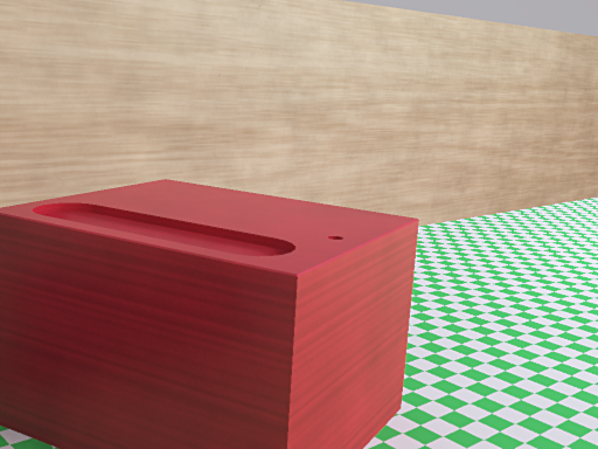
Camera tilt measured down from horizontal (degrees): 12°
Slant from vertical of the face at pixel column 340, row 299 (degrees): 0°
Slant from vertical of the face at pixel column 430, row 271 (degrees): 90°
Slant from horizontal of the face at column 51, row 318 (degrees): 90°
